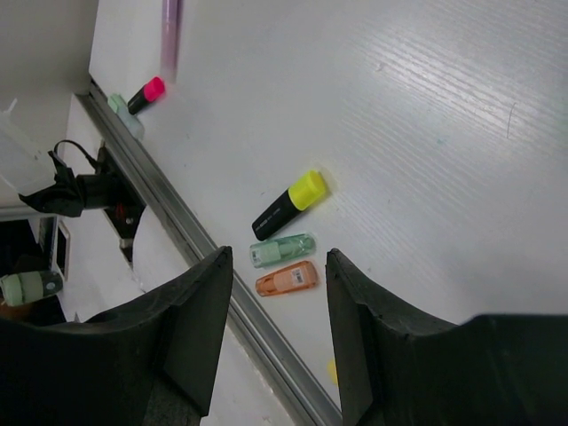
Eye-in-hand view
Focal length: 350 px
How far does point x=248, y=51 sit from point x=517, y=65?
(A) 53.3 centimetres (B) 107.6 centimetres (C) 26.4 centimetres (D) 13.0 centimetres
(C)
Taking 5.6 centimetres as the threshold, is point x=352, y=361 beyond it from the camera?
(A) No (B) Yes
(B)
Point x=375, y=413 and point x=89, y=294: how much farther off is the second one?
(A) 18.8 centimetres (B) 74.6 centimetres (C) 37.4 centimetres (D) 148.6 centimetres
(B)
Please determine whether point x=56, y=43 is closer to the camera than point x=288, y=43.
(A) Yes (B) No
(B)
